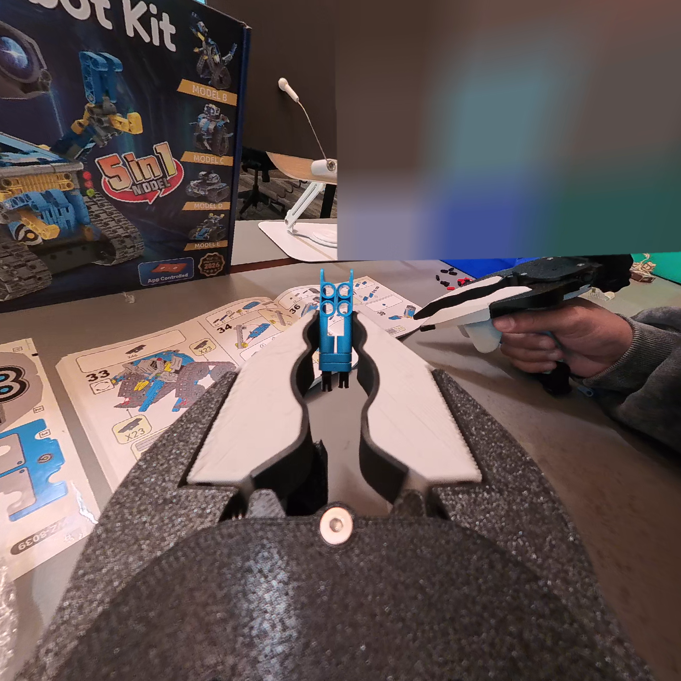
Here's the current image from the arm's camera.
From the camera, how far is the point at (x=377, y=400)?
Approximately 3.3 in.
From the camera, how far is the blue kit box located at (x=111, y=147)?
Approximately 8.2 in.
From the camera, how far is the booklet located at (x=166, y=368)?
Approximately 8.6 in.
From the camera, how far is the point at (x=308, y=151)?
Approximately 13.6 in.
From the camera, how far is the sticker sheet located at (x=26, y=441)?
Approximately 6.3 in.
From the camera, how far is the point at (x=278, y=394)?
Approximately 3.3 in.
